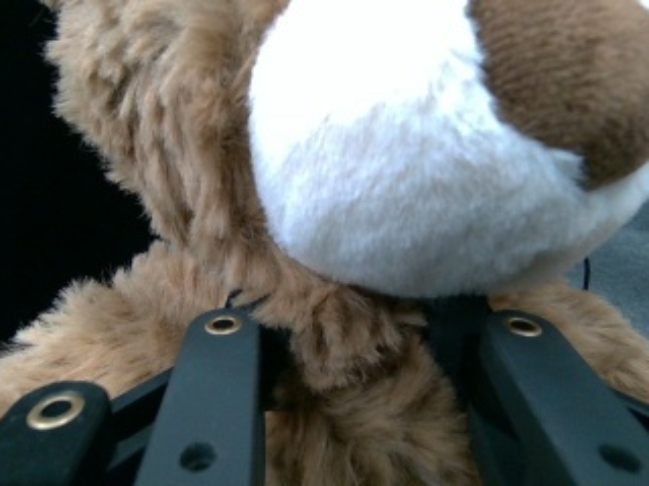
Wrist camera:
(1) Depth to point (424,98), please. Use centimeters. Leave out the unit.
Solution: 6.2
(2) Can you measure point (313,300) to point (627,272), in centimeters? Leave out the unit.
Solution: 153.3
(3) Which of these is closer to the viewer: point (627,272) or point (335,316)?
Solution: point (335,316)
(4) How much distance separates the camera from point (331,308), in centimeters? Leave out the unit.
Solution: 8.1
